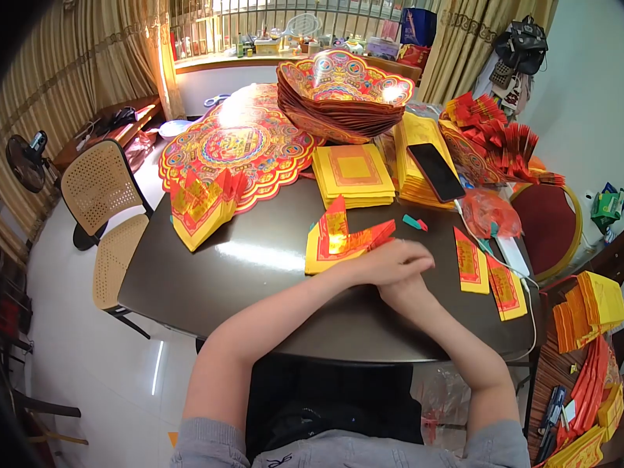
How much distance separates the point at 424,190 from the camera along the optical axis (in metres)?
0.523

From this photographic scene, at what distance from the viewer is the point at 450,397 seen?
80.1 cm

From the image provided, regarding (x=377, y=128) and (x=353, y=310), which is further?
(x=377, y=128)

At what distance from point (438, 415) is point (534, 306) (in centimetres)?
78.2

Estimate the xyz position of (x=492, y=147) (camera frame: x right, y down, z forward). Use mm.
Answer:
(536, -271, 541)

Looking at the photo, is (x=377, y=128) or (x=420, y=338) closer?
(x=420, y=338)

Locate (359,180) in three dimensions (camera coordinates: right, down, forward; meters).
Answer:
(0.107, -0.123, 0.535)

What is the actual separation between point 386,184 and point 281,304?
0.375m

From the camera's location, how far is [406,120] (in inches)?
24.98

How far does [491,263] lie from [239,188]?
607mm

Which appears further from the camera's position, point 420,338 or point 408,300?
point 420,338

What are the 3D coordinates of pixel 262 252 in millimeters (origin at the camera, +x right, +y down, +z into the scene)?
(-511, 193, 2449)

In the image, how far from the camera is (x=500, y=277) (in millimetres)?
419

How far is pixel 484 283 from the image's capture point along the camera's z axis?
16.55 inches

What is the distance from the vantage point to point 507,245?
0.471 meters

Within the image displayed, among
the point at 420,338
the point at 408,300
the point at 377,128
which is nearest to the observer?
the point at 408,300

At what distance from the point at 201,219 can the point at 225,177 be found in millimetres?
100

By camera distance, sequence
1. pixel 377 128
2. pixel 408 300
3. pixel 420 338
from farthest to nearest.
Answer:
pixel 377 128, pixel 420 338, pixel 408 300

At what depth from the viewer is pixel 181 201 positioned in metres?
0.468

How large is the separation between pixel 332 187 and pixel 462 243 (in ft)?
1.096

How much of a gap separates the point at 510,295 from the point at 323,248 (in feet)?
1.454

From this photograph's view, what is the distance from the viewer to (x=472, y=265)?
450 millimetres

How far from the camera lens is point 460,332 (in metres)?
0.300
